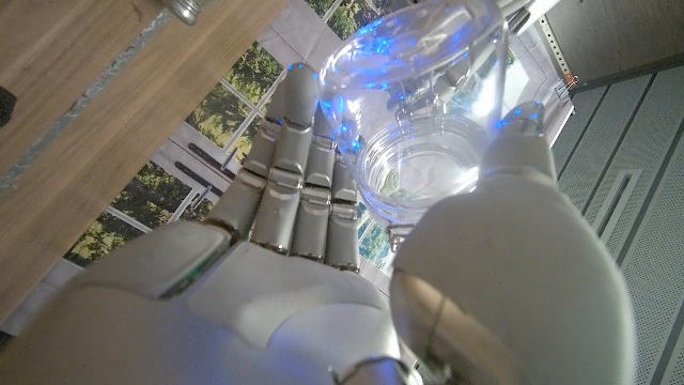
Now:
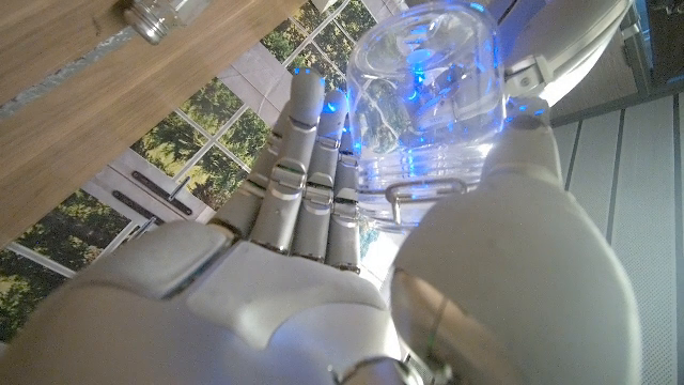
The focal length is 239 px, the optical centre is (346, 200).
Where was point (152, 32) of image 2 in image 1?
[187, 12]
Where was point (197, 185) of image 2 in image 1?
[244, 155]
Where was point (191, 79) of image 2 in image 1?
[233, 47]
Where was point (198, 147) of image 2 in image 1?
[243, 117]
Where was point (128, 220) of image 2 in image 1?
[190, 188]
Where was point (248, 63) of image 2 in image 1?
[287, 22]
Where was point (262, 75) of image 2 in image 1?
[301, 34]
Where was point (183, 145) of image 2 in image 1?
[229, 117]
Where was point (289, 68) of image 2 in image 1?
[329, 23]
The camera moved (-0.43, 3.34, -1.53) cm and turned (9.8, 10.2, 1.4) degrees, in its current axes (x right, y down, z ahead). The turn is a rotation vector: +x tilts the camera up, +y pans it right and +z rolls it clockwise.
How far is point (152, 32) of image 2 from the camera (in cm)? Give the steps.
Match in image 1: (187, 12)
Lens distortion: small, but non-square pixels can throw off triangulation
Estimated depth ~ 25.7 cm
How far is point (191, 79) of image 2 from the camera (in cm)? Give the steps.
Match in image 1: (233, 47)
Lens distortion: small, but non-square pixels can throw off triangulation
Estimated depth ~ 48.3 cm
